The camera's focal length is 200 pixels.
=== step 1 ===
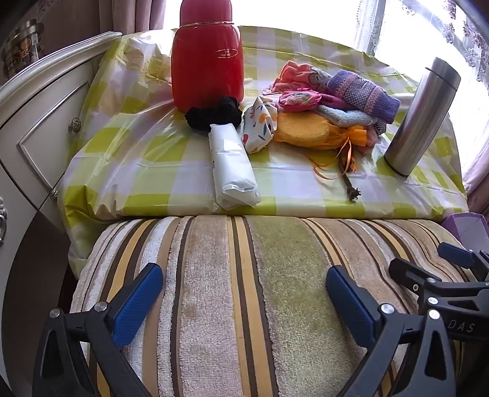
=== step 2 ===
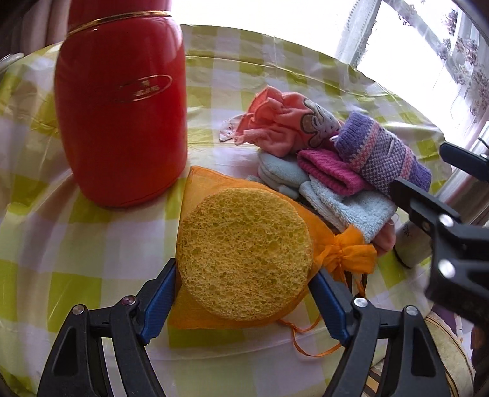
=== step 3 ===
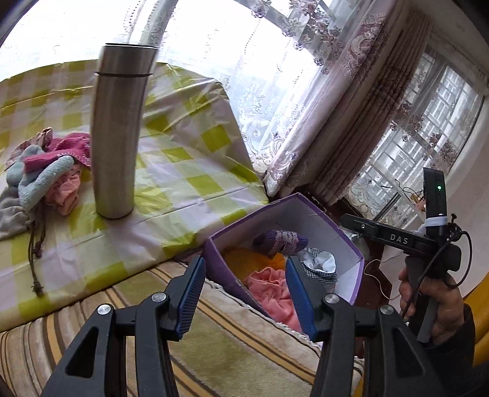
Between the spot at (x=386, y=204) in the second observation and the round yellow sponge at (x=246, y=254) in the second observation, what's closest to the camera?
round yellow sponge at (x=246, y=254) in the second observation
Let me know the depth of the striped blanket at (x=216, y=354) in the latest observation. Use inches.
4.6
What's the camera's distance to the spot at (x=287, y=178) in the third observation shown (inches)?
53.8
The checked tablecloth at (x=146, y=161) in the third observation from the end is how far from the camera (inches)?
9.2
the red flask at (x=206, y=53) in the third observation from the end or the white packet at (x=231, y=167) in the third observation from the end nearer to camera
white packet
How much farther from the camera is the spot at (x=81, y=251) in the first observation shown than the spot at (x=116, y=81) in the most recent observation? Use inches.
2.3
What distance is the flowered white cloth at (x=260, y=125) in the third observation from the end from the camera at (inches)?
9.0
